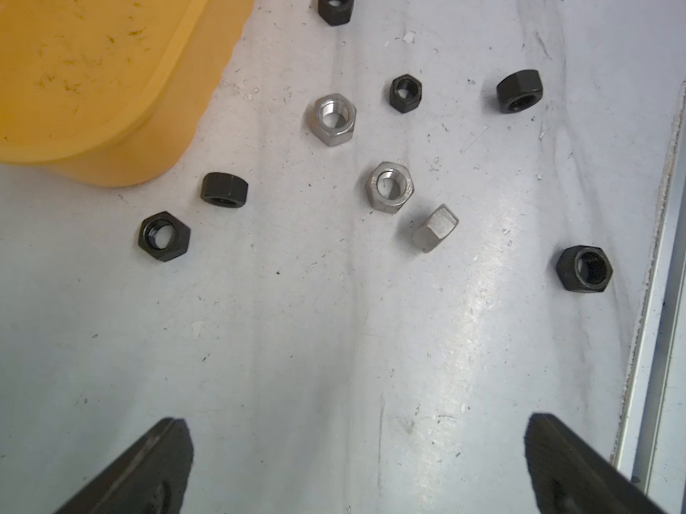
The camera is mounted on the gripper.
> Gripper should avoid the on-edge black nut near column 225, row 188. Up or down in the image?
down
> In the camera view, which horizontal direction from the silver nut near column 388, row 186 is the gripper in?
left
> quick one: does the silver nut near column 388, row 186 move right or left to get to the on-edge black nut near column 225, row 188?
left
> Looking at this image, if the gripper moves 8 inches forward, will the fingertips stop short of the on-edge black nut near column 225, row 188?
Nope
